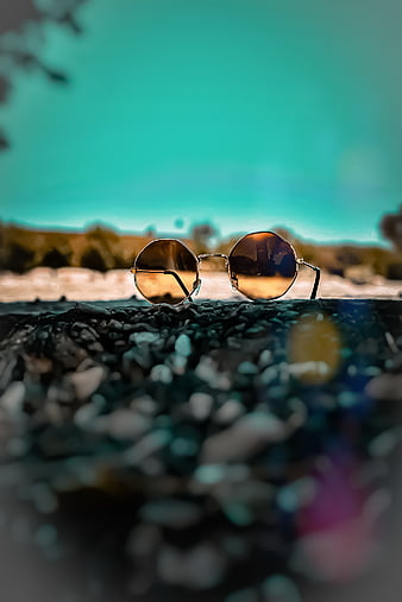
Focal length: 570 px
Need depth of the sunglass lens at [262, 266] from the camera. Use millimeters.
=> 419 mm.
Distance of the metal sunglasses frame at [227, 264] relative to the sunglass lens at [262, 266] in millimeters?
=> 27 mm.
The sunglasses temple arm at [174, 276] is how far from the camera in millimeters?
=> 425 mm.
